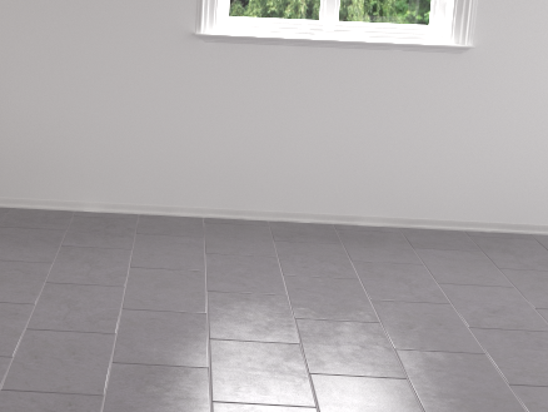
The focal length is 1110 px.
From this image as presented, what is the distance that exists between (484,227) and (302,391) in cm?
226

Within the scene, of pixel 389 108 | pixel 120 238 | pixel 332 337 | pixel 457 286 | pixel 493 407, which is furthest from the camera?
pixel 389 108

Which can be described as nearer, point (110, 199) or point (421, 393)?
point (421, 393)

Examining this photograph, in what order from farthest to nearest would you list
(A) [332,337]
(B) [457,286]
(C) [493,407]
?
(B) [457,286] > (A) [332,337] > (C) [493,407]

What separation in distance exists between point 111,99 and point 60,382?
6.95 feet

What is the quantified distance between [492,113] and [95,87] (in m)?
1.82

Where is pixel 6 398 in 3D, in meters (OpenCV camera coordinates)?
(-0.75, 0.54, 3.07)

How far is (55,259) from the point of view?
4.39m

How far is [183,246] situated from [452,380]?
5.18 ft

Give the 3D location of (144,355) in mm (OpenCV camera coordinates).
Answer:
(-408, 470, 3476)

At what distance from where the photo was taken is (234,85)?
5.09 metres

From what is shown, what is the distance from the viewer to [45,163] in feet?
16.8

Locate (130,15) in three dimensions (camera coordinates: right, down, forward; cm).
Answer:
(-65, -86, 498)

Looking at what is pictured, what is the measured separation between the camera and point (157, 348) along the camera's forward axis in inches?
139

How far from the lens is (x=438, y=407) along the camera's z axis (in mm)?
3277

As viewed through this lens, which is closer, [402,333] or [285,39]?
[402,333]

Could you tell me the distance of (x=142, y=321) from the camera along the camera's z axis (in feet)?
12.4

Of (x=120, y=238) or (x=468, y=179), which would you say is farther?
(x=468, y=179)

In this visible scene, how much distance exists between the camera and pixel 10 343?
11.4 ft

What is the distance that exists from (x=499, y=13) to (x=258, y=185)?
1324 mm

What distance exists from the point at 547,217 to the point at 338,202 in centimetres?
97

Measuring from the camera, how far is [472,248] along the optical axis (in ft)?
16.5

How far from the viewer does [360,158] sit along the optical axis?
5.22 metres
